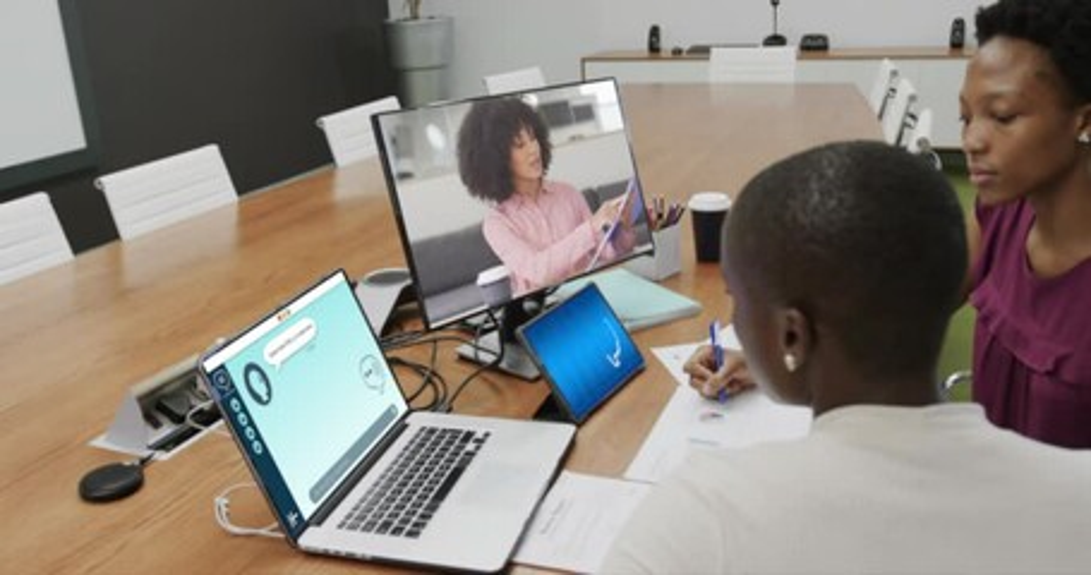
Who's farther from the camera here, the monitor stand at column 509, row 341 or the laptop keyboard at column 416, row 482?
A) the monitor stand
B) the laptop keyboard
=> A) the monitor stand
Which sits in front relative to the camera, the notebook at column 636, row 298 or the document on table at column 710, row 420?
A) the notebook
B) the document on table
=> B) the document on table
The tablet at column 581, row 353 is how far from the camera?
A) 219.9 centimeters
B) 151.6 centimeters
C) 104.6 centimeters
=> A) 219.9 centimeters
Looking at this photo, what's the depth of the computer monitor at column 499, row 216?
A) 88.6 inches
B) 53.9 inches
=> A) 88.6 inches
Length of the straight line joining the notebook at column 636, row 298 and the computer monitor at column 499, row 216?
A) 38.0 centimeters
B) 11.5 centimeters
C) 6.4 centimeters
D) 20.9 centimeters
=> A) 38.0 centimeters
